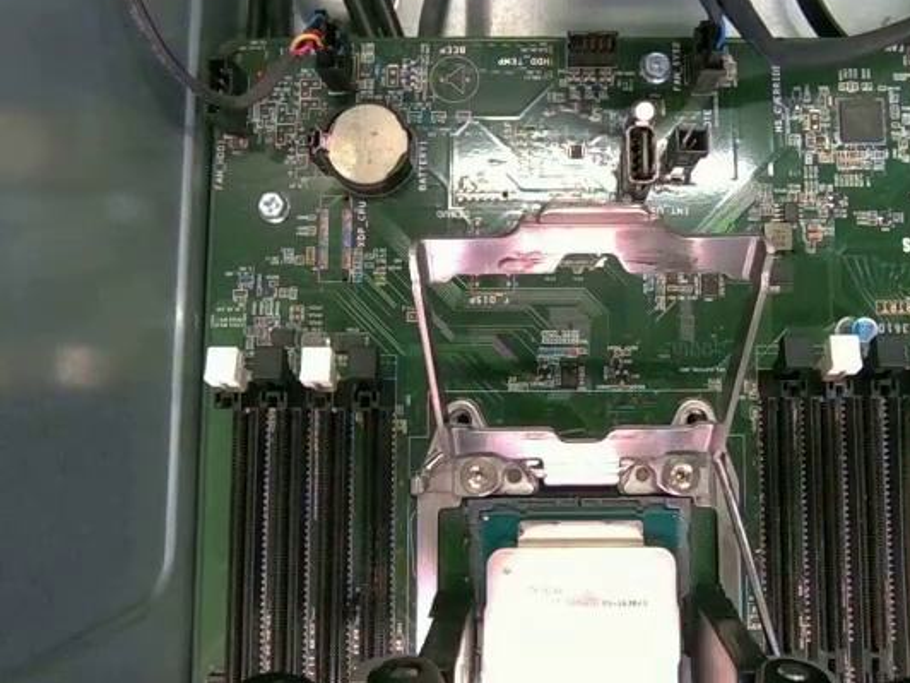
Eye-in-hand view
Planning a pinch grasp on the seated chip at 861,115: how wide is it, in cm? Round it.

Somewhere near 1 cm.

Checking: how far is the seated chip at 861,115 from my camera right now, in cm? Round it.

That's 17 cm.

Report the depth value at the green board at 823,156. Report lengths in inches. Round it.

The camera is 7 in from the green board at 823,156.

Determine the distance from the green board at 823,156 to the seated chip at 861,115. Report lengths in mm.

Somewhere around 14 mm.

